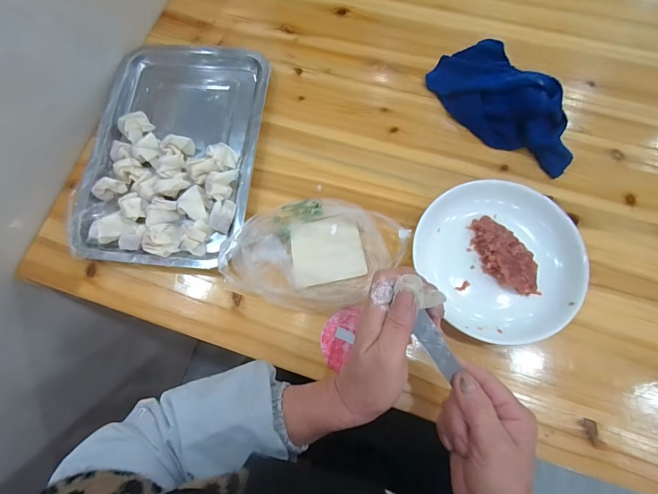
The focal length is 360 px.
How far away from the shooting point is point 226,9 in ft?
1.719

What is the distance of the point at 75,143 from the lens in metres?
0.439

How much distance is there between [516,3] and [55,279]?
0.719 meters

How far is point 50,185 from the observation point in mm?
426

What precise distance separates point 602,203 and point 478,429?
326 mm

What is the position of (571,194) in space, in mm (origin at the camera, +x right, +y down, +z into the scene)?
(295, -63, 448)

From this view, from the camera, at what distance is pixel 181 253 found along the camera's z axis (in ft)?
1.339

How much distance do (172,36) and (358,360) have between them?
0.511 m

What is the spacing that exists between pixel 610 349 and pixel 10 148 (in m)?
0.677

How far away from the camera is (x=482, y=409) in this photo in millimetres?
279

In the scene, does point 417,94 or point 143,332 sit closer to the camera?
point 417,94

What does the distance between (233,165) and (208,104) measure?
0.102 meters

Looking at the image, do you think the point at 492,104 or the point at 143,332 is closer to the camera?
the point at 492,104

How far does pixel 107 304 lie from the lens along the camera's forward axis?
404 mm

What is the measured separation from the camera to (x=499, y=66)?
457 millimetres

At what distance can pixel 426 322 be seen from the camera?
11.73 inches

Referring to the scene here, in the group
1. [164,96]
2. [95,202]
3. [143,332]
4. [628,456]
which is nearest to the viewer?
[628,456]

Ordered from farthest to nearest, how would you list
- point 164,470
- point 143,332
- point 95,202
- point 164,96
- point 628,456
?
point 143,332
point 164,96
point 95,202
point 628,456
point 164,470

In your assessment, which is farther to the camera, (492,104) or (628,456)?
(492,104)

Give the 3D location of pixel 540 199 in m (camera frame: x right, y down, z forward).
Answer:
(0.229, -0.051, 0.396)

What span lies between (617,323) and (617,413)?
92mm

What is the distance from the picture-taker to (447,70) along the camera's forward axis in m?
0.468

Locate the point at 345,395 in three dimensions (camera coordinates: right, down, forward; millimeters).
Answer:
(13, 121, 290)
